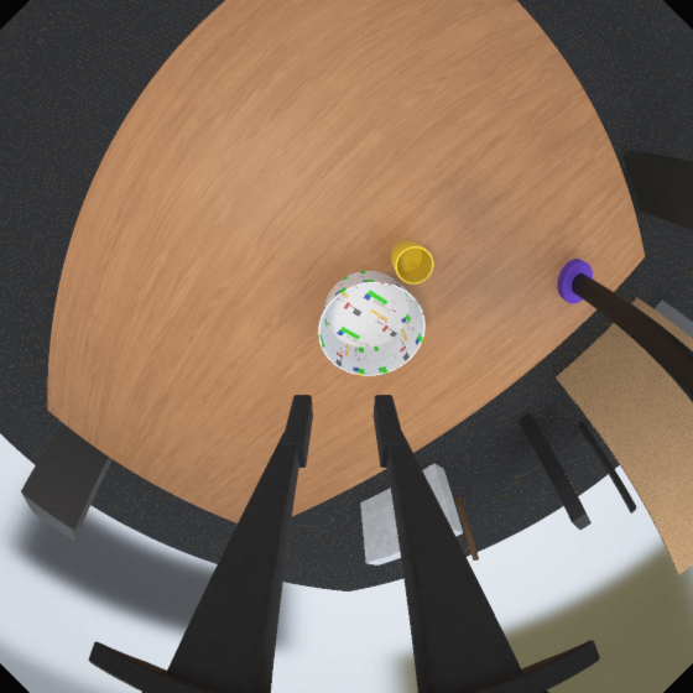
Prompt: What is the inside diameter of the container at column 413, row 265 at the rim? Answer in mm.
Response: Approximately 50 millimeters

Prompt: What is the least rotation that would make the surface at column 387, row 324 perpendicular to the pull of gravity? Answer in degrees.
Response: Approximately 0°

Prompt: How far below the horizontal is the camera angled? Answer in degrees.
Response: Approximately 57°

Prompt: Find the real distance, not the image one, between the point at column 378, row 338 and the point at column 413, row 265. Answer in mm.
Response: Approximately 139 millimeters

